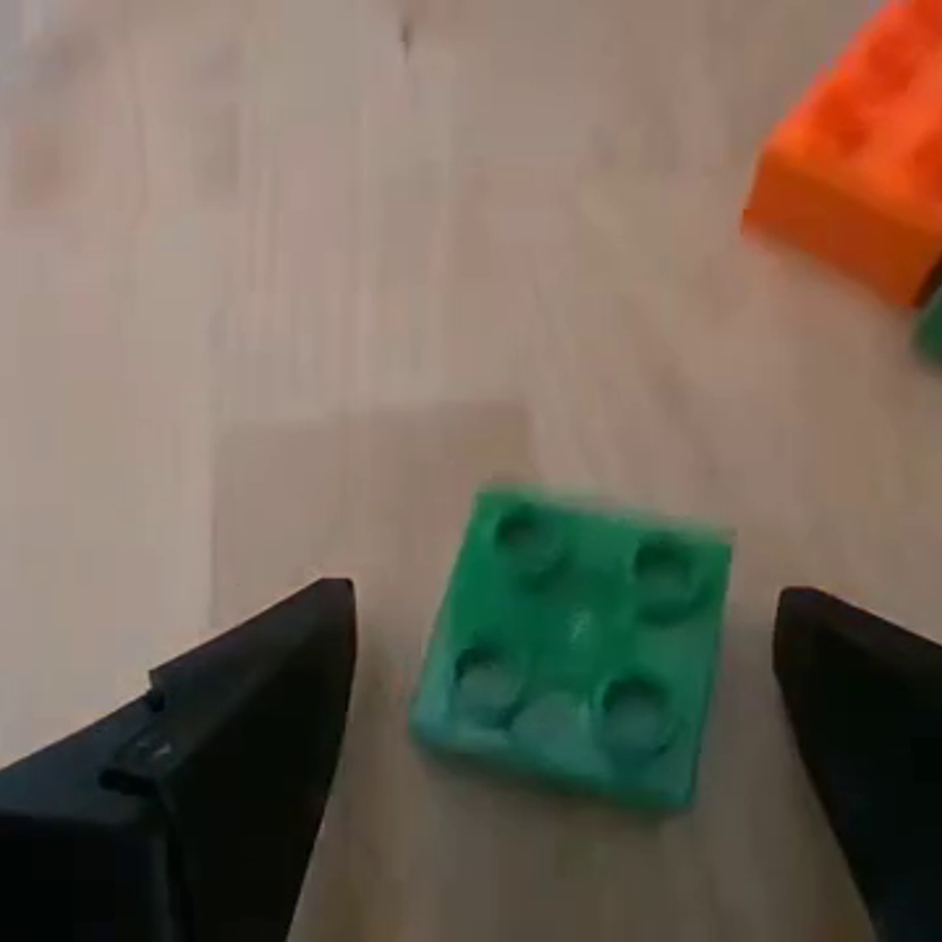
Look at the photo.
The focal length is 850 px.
If a marble started at the orange block at pixel (919,132) and rolled straight toward the right edge of the photo, would it cross the photo's centre line? No.
If the arms must not cross, with one working from the image's left and the other from its right, which object goes to the right arm, the orange block at pixel (919,132) or the small green block at pixel (574,650)? The orange block.
